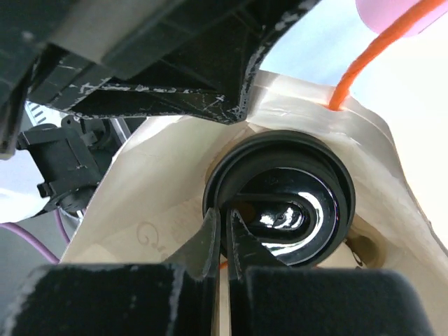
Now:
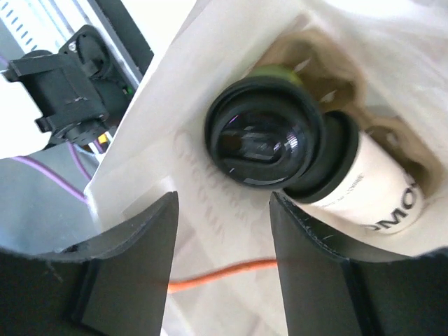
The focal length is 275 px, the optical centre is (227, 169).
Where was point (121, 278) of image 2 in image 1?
on the gripper
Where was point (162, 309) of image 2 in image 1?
on the gripper
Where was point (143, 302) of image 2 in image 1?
on the gripper
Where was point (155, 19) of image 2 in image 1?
hidden
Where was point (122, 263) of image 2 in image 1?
on the gripper
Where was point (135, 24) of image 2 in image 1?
hidden
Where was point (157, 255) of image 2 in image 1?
on the gripper
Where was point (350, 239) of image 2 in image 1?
on the gripper
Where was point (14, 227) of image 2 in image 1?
out of view
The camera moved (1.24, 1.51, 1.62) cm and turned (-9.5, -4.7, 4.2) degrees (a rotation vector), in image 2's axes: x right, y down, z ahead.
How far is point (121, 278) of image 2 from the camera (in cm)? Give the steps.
Same point in image 1: it moves with the camera, so can't triangulate
Depth ≈ 7.1 cm
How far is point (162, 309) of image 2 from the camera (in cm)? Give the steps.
Same point in image 1: it moves with the camera, so can't triangulate
Depth ≈ 11.3 cm
